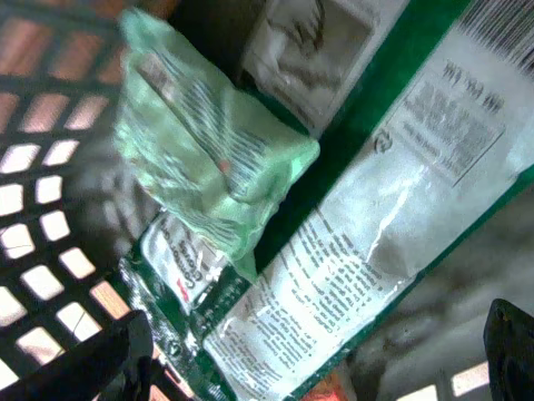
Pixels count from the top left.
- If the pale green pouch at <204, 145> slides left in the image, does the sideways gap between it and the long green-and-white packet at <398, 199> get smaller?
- no
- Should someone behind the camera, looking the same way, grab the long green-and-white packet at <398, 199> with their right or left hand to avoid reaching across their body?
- right
